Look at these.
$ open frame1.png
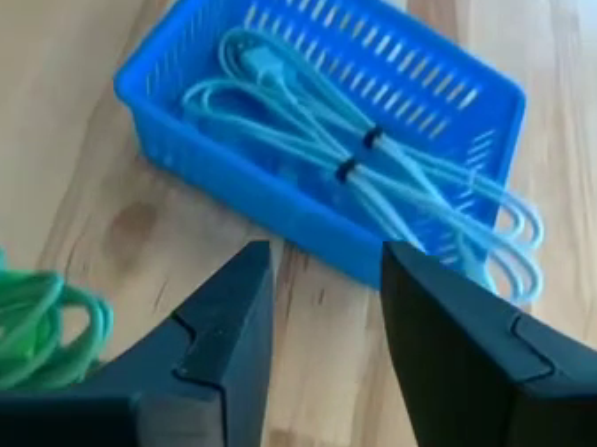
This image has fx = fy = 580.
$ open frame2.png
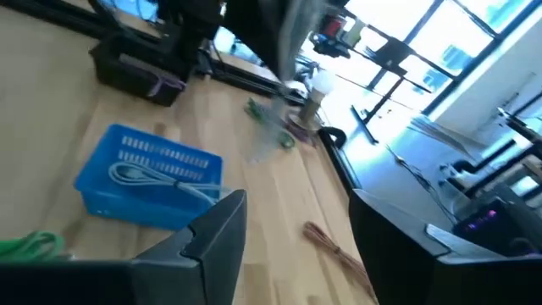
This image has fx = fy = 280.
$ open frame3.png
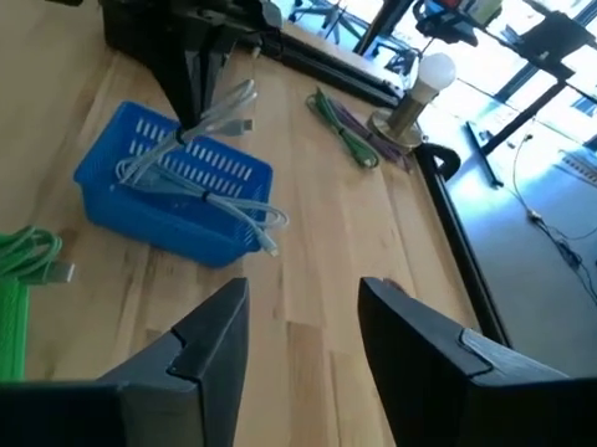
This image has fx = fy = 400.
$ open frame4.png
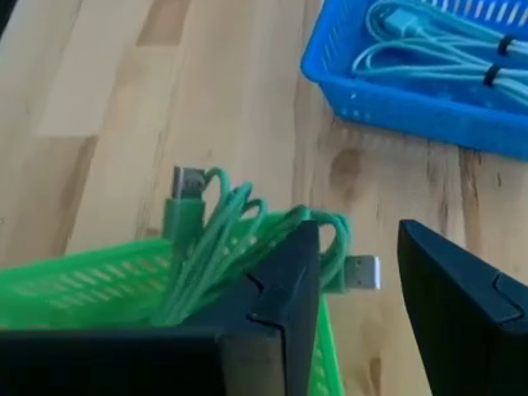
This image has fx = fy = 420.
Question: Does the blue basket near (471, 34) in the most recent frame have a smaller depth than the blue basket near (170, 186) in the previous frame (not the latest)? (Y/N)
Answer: Y

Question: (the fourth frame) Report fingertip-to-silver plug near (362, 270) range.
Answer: 0.045 meters

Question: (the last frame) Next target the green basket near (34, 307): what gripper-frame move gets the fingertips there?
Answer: left by 0.150 meters, down by 0.077 meters and forward by 0.064 meters

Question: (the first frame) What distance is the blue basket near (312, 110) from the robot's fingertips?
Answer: 0.165 meters

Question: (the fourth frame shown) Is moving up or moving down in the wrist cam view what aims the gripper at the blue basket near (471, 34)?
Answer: up

